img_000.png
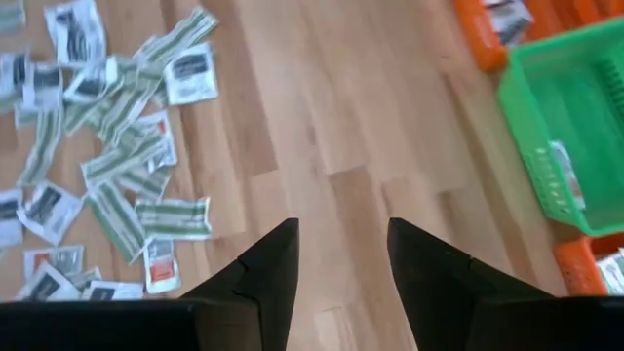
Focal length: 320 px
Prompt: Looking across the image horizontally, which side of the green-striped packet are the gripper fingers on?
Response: right

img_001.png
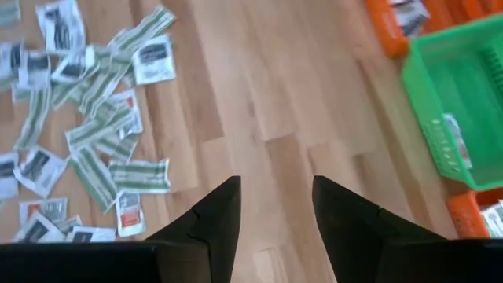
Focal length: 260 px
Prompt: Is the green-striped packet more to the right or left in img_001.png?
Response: left

